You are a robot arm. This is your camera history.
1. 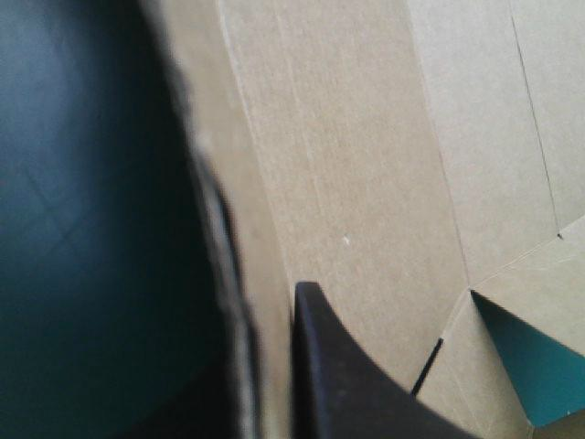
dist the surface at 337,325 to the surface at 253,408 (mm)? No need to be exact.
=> Just about 32 millimetres.
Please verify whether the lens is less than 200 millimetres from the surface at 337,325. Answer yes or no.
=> yes
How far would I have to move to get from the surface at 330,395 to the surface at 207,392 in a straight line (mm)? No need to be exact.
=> roughly 19 millimetres
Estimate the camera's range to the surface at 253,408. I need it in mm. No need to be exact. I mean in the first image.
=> Estimated at 66 millimetres.
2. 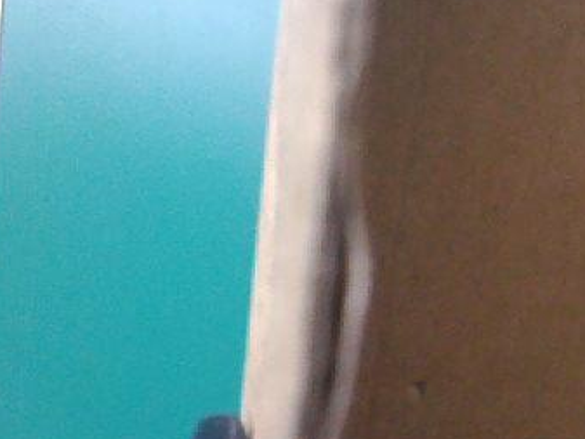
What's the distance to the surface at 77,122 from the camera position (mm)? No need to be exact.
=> The camera is 501 millimetres from the surface at 77,122.
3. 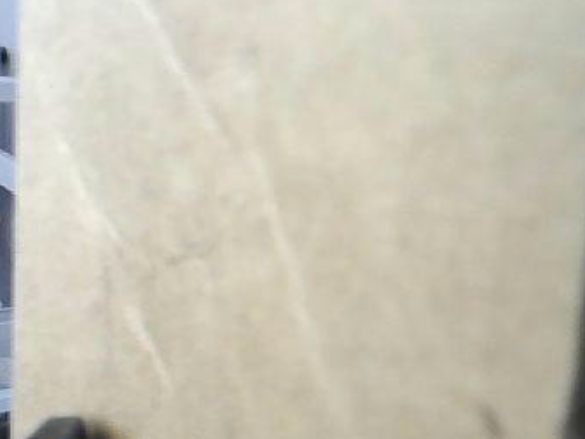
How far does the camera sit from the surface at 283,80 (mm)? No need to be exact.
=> It's about 88 millimetres away.
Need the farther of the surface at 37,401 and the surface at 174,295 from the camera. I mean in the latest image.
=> The surface at 37,401 is more distant.
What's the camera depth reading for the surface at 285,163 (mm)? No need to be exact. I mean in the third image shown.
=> 87 millimetres or so.
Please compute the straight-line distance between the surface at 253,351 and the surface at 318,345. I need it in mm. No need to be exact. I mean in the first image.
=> It's about 12 millimetres.
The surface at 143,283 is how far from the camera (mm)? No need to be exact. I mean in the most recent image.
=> Somewhere near 105 millimetres.
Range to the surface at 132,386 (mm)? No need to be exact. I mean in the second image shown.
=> Depth: 493 millimetres.
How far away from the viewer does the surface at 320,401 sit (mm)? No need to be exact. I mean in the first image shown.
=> Around 67 millimetres.
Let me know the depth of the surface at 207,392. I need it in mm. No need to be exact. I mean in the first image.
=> Around 69 millimetres.
